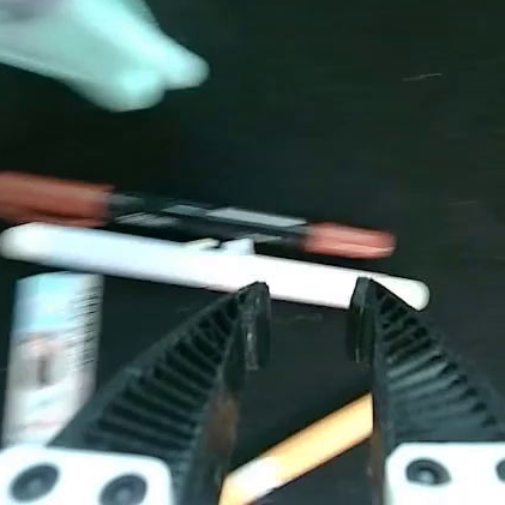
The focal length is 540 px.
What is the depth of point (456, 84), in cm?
21.6
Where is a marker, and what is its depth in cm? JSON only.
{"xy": [176, 216], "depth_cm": 19.5}
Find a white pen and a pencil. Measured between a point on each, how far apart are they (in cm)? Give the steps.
White pen: at (212, 269), depth: about 19.2 cm
Pencil: at (295, 457), depth: about 18.7 cm
Offset in the image plane: about 7.1 cm
Depth offset = 19.2 - 18.7 = 0.5 cm
Straight-line distance = sqrt(offset in the image plane^2 + depth offset^2) = sqrt(7.1^2 + 0.5^2) = 7.1 cm
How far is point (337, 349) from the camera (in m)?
0.20
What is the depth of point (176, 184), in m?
0.20
